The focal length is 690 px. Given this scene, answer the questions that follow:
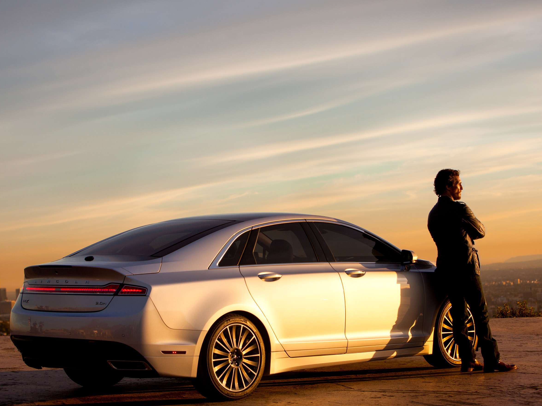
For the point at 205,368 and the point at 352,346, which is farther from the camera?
the point at 352,346

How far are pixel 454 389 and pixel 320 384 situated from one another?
1332 mm

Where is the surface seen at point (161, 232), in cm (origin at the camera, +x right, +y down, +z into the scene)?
(-105, 28, 651)

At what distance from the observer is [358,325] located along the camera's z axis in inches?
272

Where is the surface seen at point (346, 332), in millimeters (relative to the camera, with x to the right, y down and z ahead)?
(748, 1283, 6811)

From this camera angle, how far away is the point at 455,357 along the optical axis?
7.83 metres

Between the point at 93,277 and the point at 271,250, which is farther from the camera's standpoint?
the point at 271,250

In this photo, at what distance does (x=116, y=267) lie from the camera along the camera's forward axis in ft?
18.2

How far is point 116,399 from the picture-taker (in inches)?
248

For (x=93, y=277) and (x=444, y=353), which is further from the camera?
(x=444, y=353)

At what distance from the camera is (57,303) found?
223 inches

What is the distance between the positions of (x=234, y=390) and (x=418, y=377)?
2.36 metres

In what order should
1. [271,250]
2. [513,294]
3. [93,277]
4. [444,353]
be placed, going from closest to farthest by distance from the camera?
[93,277], [271,250], [444,353], [513,294]

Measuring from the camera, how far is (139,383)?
7.39m

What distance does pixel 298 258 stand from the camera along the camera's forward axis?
6719mm

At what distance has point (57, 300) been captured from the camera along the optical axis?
5665 mm

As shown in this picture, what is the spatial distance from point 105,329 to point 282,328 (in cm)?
169

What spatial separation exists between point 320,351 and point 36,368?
3.56m

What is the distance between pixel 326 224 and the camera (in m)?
7.17

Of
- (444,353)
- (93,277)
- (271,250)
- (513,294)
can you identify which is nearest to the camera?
(93,277)

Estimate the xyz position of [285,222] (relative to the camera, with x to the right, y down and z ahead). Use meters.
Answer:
(0.14, 0.20, 6.79)

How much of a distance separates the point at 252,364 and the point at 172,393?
103 cm

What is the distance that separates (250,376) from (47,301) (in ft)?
6.14
